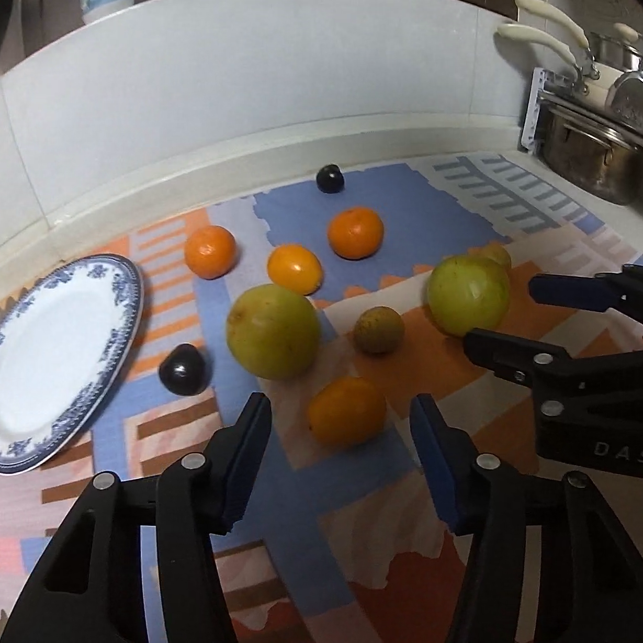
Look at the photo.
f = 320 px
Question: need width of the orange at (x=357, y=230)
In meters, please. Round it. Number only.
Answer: 0.04

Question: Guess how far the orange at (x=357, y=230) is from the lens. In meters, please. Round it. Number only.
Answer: 0.22

